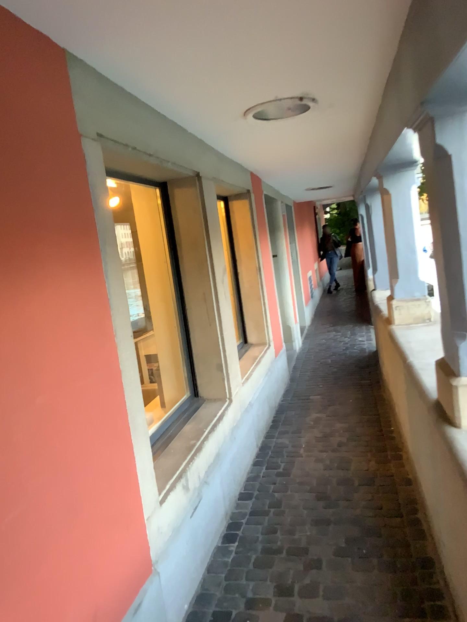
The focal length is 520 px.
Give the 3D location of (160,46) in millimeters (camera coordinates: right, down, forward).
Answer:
(-239, -860, 1717)

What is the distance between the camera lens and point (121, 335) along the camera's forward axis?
1850 mm

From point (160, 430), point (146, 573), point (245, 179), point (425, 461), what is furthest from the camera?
point (245, 179)

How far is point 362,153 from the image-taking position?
4086 mm

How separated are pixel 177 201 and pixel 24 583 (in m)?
2.26

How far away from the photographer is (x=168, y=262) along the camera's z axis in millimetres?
3172

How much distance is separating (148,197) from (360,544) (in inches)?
88.0

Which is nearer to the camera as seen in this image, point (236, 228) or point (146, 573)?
point (146, 573)

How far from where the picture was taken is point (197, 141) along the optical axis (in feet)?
10.2

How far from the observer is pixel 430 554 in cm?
215

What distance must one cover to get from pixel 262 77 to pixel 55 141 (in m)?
0.99

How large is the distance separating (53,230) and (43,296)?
0.20 meters

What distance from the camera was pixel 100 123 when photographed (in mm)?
1840

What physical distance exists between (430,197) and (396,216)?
1.85 metres

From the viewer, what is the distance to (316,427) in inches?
152

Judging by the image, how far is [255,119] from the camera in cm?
275

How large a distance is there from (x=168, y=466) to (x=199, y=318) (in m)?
1.08

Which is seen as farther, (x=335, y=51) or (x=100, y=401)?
(x=335, y=51)

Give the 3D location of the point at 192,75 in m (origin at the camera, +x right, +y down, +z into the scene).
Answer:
(-0.16, -0.89, 2.00)

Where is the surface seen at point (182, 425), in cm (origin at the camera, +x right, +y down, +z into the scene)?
(-27, 65, 279)

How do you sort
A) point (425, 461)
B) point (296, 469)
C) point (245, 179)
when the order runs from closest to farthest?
point (425, 461) → point (296, 469) → point (245, 179)

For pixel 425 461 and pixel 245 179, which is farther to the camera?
pixel 245 179

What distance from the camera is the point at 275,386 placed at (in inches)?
183
